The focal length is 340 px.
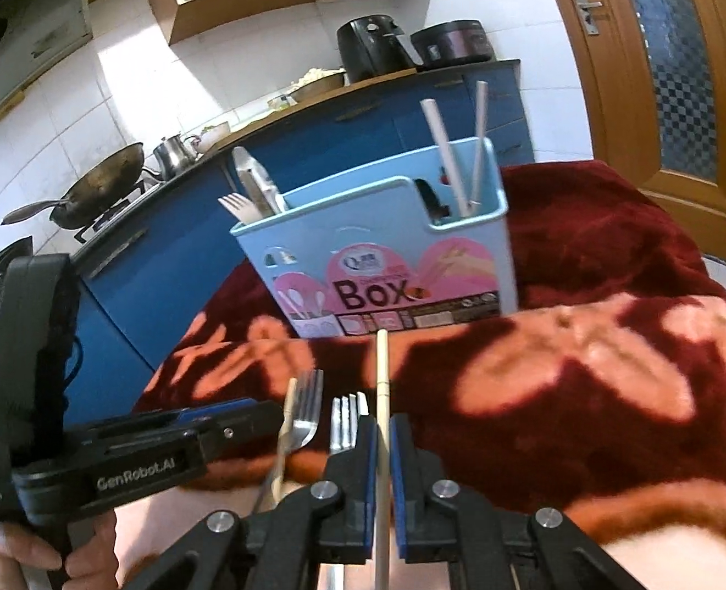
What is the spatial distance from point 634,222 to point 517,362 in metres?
0.19

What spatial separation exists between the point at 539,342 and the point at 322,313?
0.519 feet

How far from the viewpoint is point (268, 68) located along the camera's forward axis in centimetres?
104.7

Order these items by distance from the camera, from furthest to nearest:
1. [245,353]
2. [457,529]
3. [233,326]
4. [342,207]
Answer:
[233,326]
[245,353]
[342,207]
[457,529]

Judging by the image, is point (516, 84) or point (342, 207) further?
point (516, 84)

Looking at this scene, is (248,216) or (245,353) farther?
(245,353)

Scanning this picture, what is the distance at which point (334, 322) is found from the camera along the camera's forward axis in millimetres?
261

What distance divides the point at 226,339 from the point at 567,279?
353mm

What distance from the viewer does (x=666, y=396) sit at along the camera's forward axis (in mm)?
114

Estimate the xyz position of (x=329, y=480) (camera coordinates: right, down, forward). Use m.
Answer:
(-0.009, 0.049, 0.079)

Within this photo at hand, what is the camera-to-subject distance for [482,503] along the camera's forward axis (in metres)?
0.07

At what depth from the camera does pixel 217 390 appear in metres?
0.27

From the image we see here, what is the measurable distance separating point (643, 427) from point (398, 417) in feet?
0.40

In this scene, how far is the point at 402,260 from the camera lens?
8.21 inches

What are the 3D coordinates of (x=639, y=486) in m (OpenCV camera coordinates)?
(0.120, 0.078, 0.090)

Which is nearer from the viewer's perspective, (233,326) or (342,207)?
(342,207)

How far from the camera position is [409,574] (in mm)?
105

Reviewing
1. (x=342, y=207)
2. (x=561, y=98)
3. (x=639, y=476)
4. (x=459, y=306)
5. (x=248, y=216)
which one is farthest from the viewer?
(x=561, y=98)

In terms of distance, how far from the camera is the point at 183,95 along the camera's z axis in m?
0.91

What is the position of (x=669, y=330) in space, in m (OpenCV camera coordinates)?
(0.183, 0.014, 0.139)

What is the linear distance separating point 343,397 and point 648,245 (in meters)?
0.27

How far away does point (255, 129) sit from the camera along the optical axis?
630 mm

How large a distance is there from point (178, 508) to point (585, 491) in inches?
9.81
